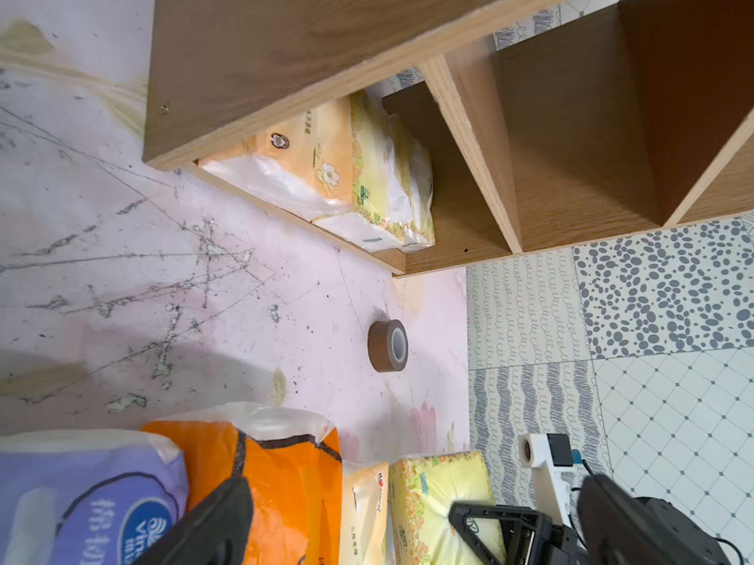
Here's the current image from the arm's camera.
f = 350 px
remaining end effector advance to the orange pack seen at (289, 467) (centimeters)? About 5.5 cm.
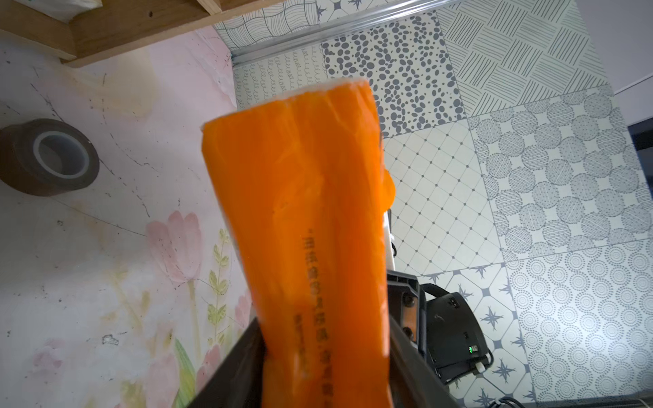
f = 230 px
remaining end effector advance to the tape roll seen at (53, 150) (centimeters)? About 12.4 cm.
